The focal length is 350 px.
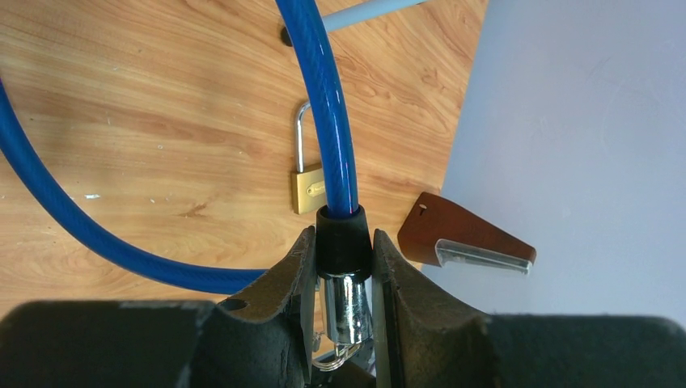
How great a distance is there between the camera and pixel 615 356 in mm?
32

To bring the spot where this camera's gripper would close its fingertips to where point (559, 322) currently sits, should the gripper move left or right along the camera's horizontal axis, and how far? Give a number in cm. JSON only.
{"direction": "right", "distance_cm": 2.2}

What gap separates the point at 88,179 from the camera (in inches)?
8.72

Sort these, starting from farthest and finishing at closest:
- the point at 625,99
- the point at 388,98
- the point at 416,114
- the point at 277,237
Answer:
the point at 625,99, the point at 416,114, the point at 388,98, the point at 277,237

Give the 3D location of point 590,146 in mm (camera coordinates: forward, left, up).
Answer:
(608, -422, 89)

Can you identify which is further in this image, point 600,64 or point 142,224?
point 600,64

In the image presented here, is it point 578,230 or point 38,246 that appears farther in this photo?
point 578,230

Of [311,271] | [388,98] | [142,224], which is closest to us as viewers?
[311,271]

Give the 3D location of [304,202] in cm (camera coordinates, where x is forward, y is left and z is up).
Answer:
(36.9, 4.7, -0.5)

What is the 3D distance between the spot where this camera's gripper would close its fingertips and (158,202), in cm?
18.1

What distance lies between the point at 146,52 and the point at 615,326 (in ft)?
0.91

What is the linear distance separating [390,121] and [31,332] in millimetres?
478

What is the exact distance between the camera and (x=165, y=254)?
0.27 metres

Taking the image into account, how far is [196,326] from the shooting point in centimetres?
3.3

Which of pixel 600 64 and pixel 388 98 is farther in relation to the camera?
pixel 600 64

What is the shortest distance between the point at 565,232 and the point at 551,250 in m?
0.04

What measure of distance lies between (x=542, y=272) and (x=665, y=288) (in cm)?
17.0

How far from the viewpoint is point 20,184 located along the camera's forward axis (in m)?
0.20

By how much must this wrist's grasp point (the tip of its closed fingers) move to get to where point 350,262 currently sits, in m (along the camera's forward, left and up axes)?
(-0.014, -0.002, -0.008)

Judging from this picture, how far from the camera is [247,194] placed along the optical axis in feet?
1.06

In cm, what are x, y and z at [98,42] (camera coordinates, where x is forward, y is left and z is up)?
(20.9, 15.2, 9.4)

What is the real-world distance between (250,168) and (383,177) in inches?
9.17

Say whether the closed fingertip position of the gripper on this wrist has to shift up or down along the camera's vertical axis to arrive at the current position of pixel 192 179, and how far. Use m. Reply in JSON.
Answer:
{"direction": "up", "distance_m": 0.031}

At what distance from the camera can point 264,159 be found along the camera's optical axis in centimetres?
33.0

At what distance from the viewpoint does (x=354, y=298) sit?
142 mm

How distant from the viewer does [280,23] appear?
30.7 centimetres

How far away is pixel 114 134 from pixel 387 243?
20.4cm
